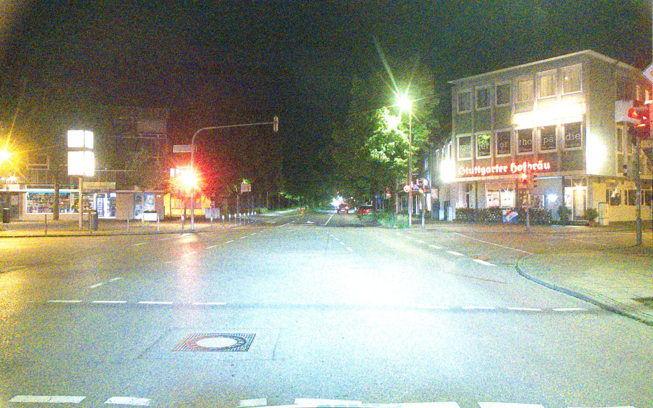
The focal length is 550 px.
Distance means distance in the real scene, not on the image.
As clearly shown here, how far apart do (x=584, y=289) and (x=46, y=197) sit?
50.8 m

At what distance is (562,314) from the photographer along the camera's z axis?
7.94 m

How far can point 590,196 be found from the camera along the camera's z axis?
3547cm

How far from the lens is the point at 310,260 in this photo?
48.8ft

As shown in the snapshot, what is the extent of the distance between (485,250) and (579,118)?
19.0 m

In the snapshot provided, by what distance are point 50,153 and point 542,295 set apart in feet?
140

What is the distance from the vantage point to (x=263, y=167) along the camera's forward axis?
6823 cm

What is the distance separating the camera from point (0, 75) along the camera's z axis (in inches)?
2440

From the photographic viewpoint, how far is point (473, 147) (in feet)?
130

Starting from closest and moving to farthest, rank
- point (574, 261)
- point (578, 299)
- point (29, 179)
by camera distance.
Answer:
point (578, 299) → point (574, 261) → point (29, 179)

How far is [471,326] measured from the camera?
7011 millimetres

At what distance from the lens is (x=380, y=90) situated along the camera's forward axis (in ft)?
140

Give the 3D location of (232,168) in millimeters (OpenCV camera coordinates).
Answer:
(-10591, -3278, 58464)

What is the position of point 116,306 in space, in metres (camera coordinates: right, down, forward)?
(-3.17, 1.49, 8.08)

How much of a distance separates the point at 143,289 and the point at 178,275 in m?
1.69

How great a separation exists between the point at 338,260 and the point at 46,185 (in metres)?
43.7

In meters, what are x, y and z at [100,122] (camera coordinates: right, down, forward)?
(-21.45, -6.91, 50.91)

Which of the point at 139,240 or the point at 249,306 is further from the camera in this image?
the point at 139,240

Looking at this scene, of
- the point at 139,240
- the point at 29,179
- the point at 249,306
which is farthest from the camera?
the point at 29,179

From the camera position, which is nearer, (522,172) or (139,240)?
(139,240)

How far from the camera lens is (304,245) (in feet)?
68.4

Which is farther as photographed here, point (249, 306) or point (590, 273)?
point (590, 273)

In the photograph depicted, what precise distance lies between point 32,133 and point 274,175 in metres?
33.6
